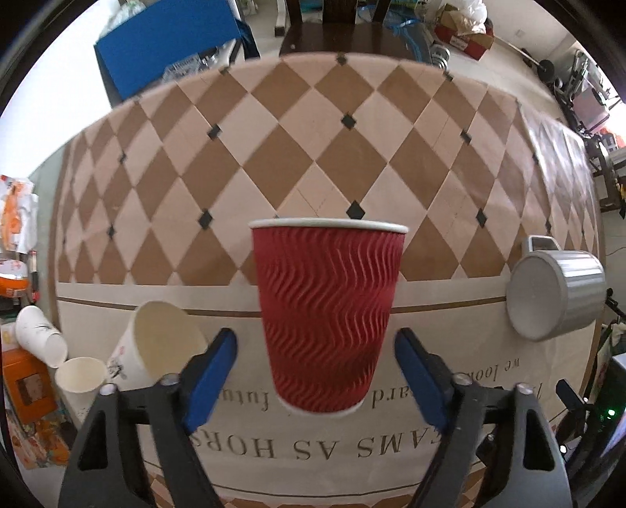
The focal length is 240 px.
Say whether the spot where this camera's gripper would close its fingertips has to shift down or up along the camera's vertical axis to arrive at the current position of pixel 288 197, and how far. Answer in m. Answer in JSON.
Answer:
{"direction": "up", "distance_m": 0.088}

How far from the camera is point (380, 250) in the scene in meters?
0.10

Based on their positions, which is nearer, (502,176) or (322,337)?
(322,337)

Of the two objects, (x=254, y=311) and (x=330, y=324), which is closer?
(x=330, y=324)

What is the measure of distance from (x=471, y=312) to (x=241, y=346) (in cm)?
20.3

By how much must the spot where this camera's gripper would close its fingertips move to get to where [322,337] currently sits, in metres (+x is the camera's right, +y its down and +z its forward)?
(0.004, -0.002, -0.026)

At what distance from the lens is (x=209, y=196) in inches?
7.25

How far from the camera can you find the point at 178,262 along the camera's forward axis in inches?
7.25

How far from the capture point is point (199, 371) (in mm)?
78

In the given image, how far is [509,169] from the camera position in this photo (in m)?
0.18

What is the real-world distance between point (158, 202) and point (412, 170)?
0.23 meters

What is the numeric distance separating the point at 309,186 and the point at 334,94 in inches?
3.92

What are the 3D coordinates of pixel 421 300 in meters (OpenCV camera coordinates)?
(0.087, 0.029, 0.182)

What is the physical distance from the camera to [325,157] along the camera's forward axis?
7.21 inches

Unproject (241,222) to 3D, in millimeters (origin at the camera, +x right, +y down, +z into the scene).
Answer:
(-58, -34, 184)

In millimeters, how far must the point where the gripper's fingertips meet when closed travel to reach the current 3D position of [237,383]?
109

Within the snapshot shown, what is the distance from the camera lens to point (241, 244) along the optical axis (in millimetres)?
184

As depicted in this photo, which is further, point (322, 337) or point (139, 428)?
point (139, 428)

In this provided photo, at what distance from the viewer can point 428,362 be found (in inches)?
3.18

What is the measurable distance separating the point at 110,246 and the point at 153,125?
0.14 m

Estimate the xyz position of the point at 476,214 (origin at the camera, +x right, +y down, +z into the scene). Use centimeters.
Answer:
(15.0, -4.7, 18.2)

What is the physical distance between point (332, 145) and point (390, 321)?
153mm

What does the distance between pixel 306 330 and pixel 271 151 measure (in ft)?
0.49

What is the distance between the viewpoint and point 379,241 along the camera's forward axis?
10.1cm

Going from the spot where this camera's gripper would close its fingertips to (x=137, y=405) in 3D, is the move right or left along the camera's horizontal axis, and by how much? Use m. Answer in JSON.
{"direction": "left", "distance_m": 0.061}
